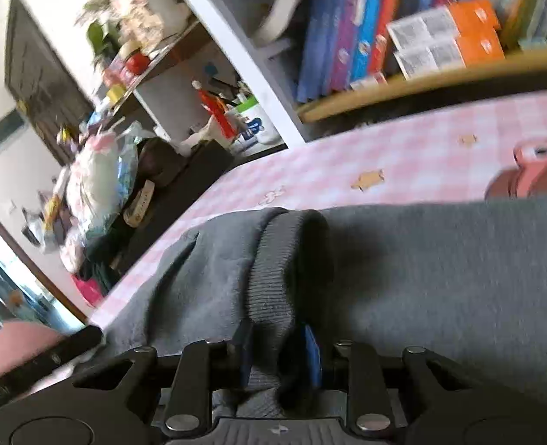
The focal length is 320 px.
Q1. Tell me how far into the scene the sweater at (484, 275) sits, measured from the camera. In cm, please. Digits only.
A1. 13.2

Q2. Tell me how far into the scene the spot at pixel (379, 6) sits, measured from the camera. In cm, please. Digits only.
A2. 36.7

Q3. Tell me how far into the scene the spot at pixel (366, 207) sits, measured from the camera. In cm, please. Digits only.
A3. 19.6

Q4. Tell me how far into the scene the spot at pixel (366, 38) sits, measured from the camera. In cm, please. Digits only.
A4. 41.3

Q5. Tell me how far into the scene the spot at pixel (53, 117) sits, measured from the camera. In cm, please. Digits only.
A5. 170.5

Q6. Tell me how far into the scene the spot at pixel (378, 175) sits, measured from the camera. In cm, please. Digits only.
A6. 29.9

